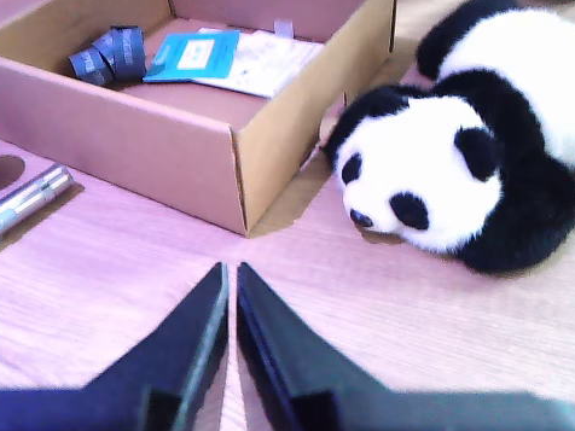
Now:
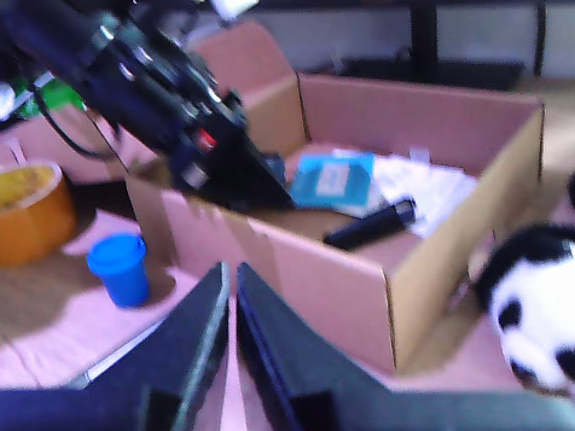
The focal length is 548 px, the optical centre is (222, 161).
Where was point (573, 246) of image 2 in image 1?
[411, 99]
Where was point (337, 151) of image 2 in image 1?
[203, 28]
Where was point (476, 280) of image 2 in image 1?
[325, 142]
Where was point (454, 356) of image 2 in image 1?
[302, 213]
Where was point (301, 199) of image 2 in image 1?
[161, 73]
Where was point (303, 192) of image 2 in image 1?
[164, 66]
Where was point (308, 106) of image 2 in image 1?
out of view
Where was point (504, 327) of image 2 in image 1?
[347, 183]
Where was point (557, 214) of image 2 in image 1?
[404, 78]
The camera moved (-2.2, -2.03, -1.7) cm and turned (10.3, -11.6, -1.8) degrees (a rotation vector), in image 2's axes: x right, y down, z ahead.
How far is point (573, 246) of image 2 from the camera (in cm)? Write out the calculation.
Match in image 1: (411, 99)
Lens distortion: small
With the camera's turn undone = (411, 99) rotated by (-10.3, 11.6, 1.8) degrees = (546, 205)
Shift in y = 205 − 246 = -41 px
Pixels from centre = 205 − 161 = 44 px
Depth = (focal length × move down − pixels from centre × move ahead) ÷ shift = (548 × (-2.03) − 44 × (-1.7)) ÷ (-41) = (-1112.44 − (-74.8)) ÷ (-41) = -1037.64 ÷ (-41) = 25.3 cm
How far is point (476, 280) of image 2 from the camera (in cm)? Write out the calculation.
Match in image 1: (325, 142)
Lens distortion: small
With the camera's turn undone = (325, 142) rotated by (-10.3, 11.6, 1.8) degrees = (447, 249)
Shift in y = 249 − 280 = -31 px
Pixels from centre = 249 − 161 = 88 px
Depth = (focal length × move down − pixels from centre × move ahead) ÷ shift = (548 × (-2.03) − 88 × (-1.7)) ÷ (-31) = (-1112.44 − (-149.6)) ÷ (-31) = -962.84 ÷ (-31) = 31.1 cm
